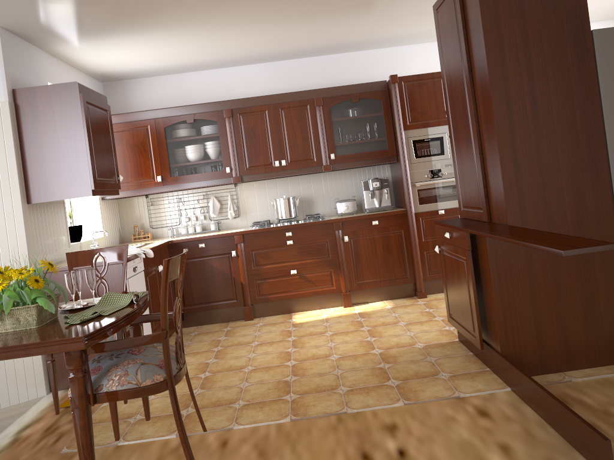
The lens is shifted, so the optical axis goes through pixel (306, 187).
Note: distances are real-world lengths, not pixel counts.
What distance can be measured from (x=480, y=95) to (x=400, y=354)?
5.46 feet

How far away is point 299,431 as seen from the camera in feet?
8.16

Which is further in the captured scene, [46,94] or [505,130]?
[46,94]

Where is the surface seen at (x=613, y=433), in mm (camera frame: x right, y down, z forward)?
(1220, 983, 2113)

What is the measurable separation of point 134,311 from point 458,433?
1.46 m

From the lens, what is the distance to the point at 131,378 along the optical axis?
6.10ft

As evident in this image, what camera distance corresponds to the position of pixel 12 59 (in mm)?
3622

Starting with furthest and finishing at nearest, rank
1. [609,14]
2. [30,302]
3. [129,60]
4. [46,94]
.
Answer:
1. [609,14]
2. [129,60]
3. [46,94]
4. [30,302]

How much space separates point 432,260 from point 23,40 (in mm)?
3772

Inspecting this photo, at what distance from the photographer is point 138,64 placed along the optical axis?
4.87 m

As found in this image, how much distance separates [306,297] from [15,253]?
243cm

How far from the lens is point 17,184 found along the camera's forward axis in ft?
11.4

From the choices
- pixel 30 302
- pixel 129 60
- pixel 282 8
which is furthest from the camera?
pixel 129 60

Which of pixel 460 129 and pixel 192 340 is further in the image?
pixel 192 340

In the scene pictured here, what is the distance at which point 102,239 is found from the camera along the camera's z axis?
4801 mm

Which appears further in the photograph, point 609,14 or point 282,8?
point 609,14

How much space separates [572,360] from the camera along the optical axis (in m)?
2.75

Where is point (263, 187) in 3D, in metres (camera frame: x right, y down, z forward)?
(-0.44, 0.00, 5.40)

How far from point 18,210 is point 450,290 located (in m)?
2.83

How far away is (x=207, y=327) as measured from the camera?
4.71m

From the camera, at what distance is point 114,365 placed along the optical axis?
190 centimetres

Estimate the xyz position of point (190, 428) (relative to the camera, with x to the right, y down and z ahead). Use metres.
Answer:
(-0.58, 1.21, 2.66)

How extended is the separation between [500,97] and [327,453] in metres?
1.91
